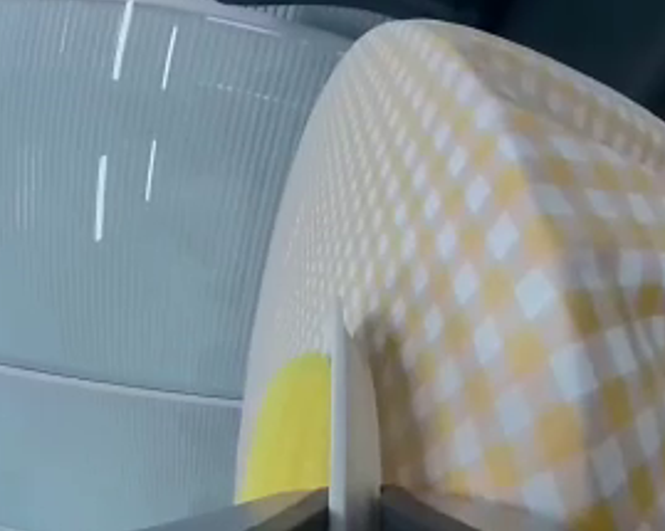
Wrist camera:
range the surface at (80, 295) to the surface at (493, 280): 112.4 cm
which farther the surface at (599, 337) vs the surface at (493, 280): the surface at (493, 280)
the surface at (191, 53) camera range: 77.9 cm
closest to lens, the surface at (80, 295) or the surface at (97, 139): the surface at (97, 139)
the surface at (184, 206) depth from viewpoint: 90.4 cm
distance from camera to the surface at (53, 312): 93.6 cm
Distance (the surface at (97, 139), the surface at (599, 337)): 101.6 cm
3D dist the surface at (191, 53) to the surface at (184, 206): 36.0 cm
